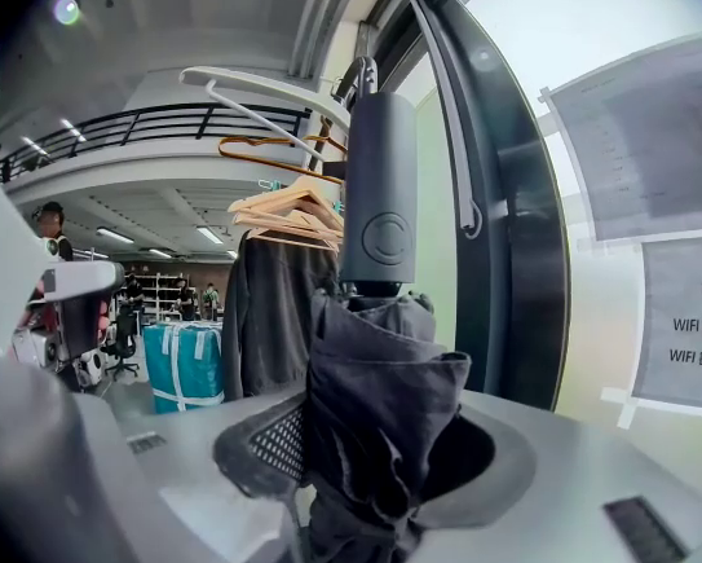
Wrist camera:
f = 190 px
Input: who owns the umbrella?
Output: can't tell from the photo
Input: Which object has the greater depth, the folded umbrella at 378,403 or the surface at 528,260?
Output: The surface at 528,260.
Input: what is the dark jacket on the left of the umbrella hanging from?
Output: it's hanging from a wooden hanger.
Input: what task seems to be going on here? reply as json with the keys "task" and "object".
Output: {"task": "handling a folded umbrella, maybe hanging it up or taking it down", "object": "umbrella"}
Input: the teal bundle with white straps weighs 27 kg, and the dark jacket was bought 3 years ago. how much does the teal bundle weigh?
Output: the teal bundle weighs 27 kg.
Input: What's the z-distance of the surface at 279,285 from the camera (cm)?
Output: Approximately 71.9 cm.
